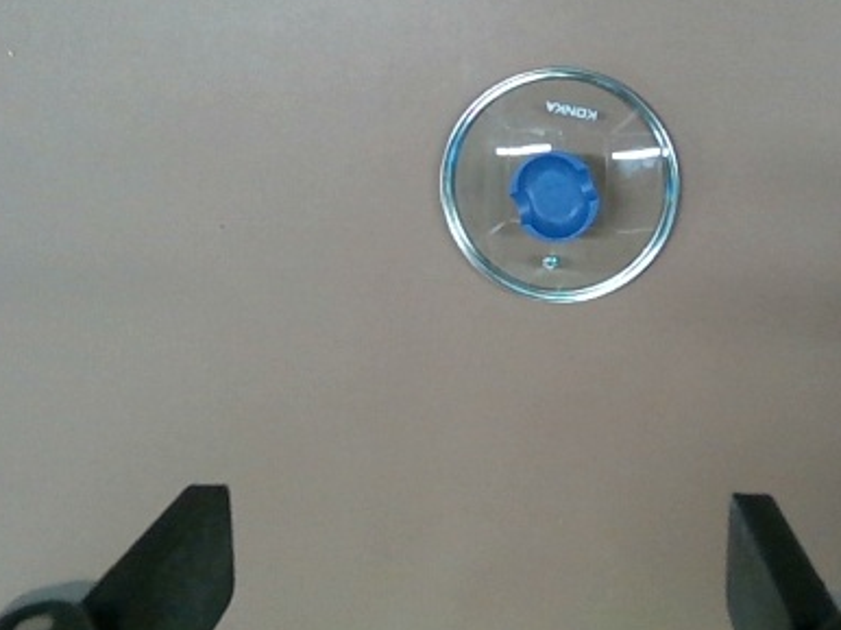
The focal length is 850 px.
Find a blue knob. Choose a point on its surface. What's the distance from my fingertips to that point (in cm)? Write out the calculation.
Where the fingertips would meet: at (481, 542), depth ≈ 16.4 cm
Blue knob: at (554, 192), depth ≈ 56.6 cm
Forward = object depth - fingertip depth = 56.6 - 16.4 = 40.2 cm
Right of the fingertips ≈ 2.4 cm
Down from the fingertips ≈ -8.2 cm
Straight-line distance = √(forward² + right² + down²) = √(40.2² + 2.4² + (-8.2)²) = 41.1 cm
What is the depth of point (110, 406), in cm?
69.0
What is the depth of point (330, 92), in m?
0.623
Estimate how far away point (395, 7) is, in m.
0.607
